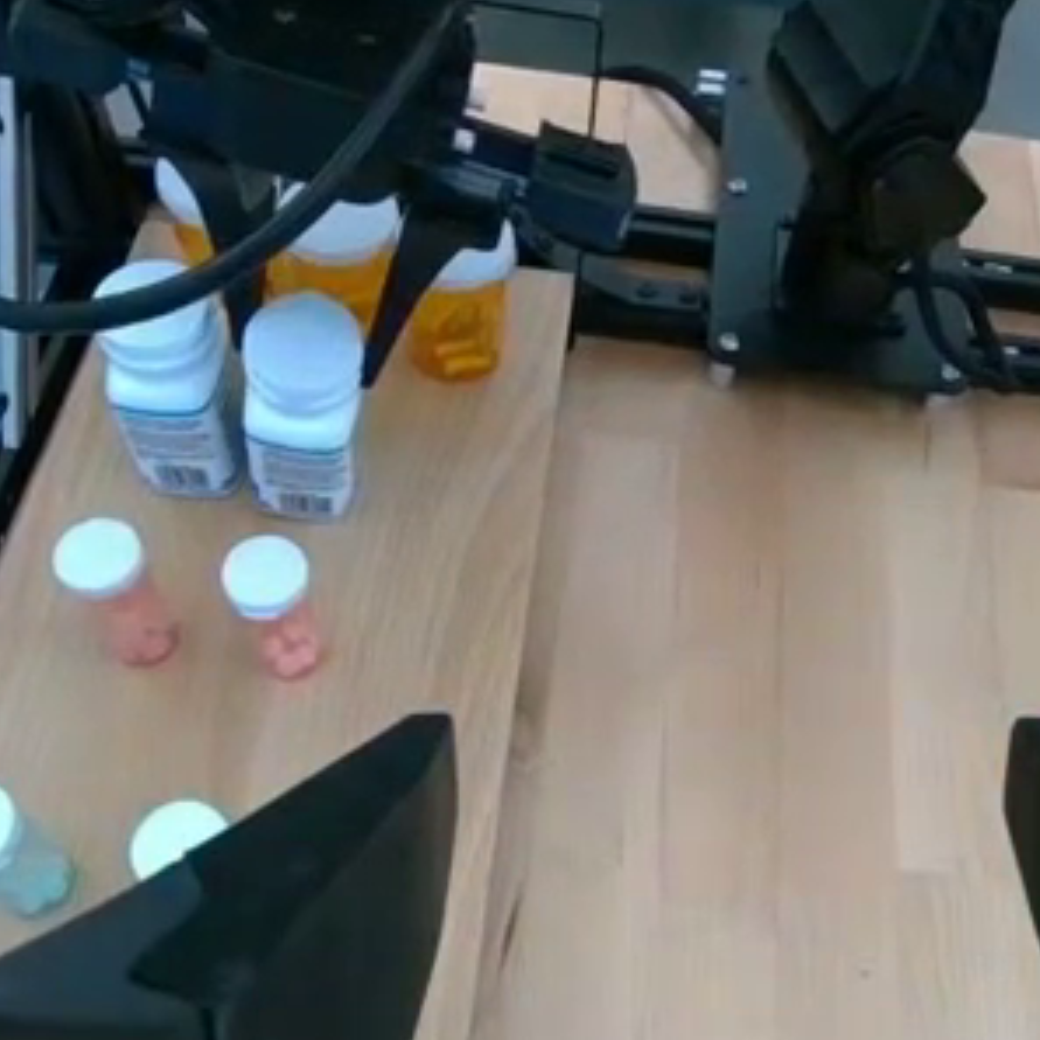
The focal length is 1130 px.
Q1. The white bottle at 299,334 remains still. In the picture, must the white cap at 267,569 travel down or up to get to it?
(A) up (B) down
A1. A

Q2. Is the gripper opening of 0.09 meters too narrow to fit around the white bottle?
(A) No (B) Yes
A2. A

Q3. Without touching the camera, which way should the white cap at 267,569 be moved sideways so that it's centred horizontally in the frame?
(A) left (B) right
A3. B

